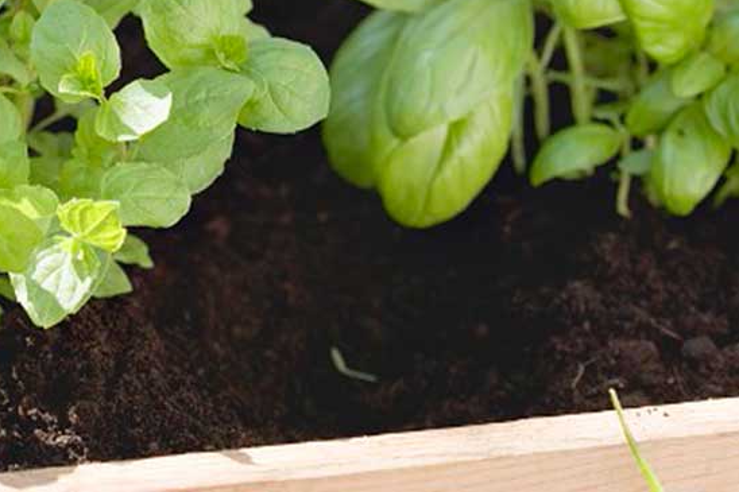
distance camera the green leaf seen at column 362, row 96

It's roughly 96.4 cm from the lens.

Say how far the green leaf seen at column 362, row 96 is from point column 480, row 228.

About 7.7 cm apart.

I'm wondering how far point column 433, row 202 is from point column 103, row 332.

Looks like 12.6 cm.

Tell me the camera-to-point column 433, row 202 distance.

Maybe 94.3 cm.

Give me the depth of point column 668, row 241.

Close to 97.0 cm.

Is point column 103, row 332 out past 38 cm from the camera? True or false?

True.

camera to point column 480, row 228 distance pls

I'd estimate 100.2 cm.

